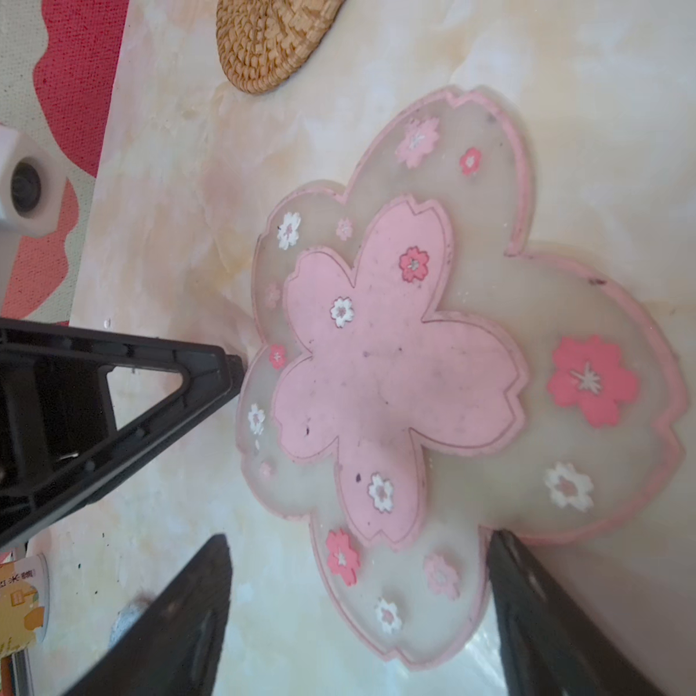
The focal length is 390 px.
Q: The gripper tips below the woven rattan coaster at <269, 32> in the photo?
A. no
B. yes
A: B. yes
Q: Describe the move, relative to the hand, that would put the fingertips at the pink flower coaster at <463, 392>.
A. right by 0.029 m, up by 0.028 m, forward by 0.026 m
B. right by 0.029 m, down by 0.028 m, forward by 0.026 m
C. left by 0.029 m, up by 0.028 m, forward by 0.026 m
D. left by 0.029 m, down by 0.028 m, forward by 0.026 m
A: A. right by 0.029 m, up by 0.028 m, forward by 0.026 m
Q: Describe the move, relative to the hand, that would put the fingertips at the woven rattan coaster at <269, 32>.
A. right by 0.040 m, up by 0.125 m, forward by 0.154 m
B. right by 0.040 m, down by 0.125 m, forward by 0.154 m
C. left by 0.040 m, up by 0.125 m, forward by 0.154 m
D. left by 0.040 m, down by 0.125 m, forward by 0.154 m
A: C. left by 0.040 m, up by 0.125 m, forward by 0.154 m
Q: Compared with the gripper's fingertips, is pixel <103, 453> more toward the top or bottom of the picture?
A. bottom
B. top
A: B. top
